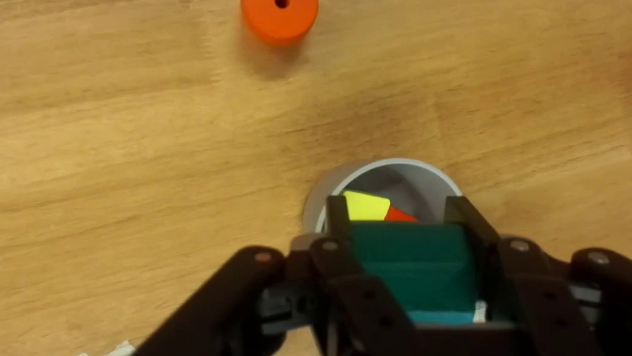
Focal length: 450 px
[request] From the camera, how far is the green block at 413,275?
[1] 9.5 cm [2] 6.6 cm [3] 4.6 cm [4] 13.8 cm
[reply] 4
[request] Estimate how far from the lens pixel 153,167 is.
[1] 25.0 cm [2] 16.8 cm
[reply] 1
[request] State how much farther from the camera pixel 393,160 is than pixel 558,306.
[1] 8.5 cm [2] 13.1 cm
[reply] 2
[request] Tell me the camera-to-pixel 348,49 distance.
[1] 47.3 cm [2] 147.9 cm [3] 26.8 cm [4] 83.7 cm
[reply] 3
